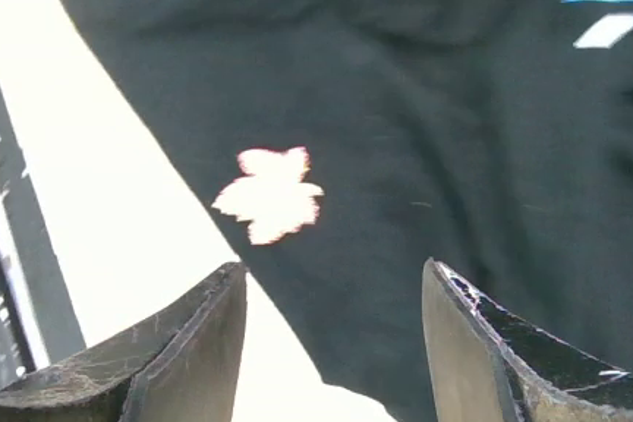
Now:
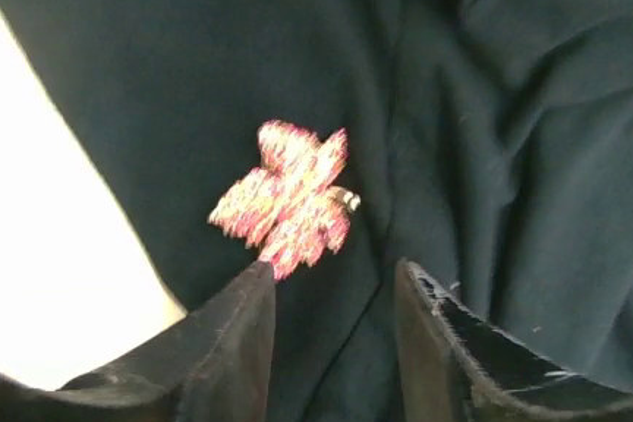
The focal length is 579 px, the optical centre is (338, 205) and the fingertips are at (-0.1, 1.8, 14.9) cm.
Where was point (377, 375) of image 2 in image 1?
[394, 295]
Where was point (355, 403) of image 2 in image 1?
[387, 320]
